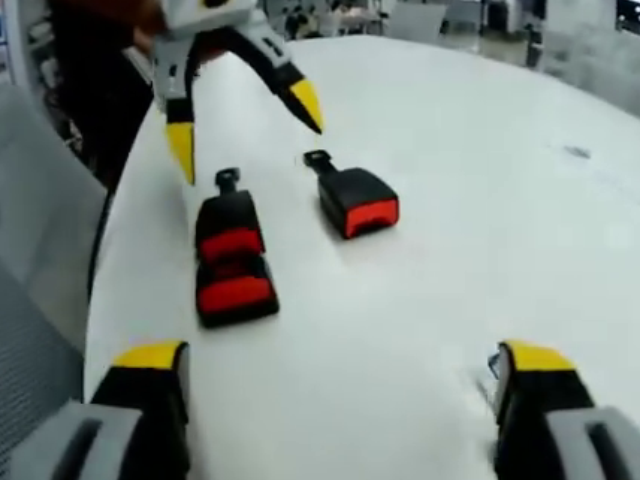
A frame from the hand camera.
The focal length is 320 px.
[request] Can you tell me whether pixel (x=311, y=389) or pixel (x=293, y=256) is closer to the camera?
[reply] pixel (x=311, y=389)
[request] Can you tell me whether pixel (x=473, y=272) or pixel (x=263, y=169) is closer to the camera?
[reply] pixel (x=473, y=272)
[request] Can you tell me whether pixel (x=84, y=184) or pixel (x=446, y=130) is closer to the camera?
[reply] pixel (x=84, y=184)
